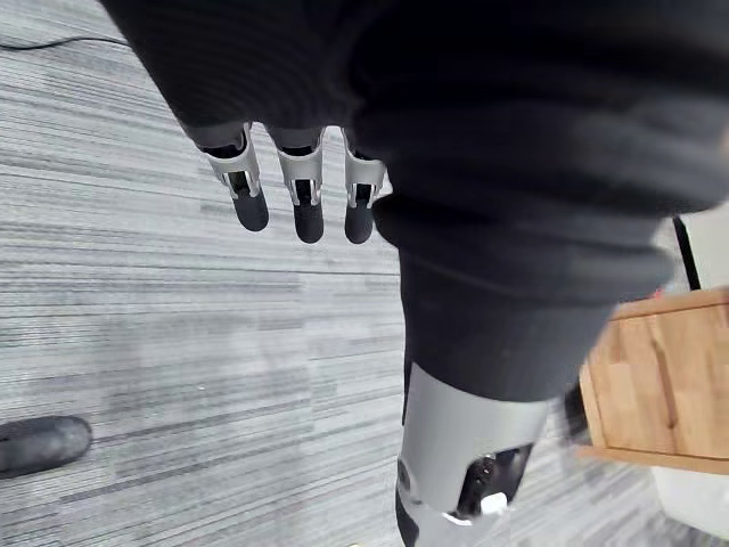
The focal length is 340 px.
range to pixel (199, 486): 52.9 centimetres
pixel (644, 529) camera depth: 120.9 centimetres
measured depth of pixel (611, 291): 6.1 centimetres
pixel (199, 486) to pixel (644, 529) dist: 151.4 centimetres
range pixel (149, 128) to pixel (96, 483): 56.4 centimetres
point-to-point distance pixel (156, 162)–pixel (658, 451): 135.3 centimetres
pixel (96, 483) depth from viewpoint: 46.8 centimetres
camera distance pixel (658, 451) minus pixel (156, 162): 31.4 centimetres
